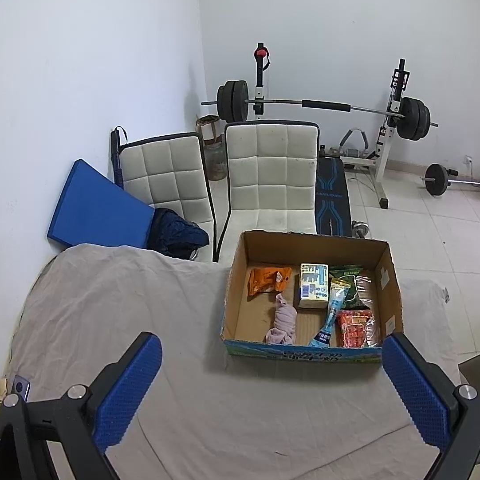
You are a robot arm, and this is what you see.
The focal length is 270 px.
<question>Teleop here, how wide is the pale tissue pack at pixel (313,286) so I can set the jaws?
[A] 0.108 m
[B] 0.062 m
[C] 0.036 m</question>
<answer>[B] 0.062 m</answer>
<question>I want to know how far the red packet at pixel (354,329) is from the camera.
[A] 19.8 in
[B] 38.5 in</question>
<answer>[A] 19.8 in</answer>
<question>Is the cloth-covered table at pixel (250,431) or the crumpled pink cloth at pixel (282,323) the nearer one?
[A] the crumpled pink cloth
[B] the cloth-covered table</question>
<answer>[B] the cloth-covered table</answer>
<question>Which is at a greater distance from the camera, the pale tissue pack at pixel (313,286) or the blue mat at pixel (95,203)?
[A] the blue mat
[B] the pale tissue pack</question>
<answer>[A] the blue mat</answer>
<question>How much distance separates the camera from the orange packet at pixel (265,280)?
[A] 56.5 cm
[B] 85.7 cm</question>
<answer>[A] 56.5 cm</answer>
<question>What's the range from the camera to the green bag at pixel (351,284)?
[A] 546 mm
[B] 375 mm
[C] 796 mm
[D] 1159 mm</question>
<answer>[A] 546 mm</answer>
